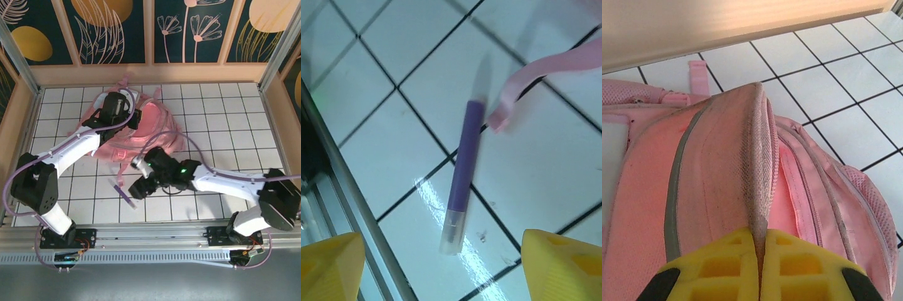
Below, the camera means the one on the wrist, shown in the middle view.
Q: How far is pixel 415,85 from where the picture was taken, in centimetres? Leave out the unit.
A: 25.2
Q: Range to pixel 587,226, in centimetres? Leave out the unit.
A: 17.6
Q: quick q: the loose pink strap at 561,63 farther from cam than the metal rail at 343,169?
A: no
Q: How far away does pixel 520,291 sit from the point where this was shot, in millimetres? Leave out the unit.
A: 183
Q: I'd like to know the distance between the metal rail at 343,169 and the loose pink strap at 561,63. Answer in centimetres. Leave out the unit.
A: 23.5
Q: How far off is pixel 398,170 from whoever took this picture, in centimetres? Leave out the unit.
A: 24.1
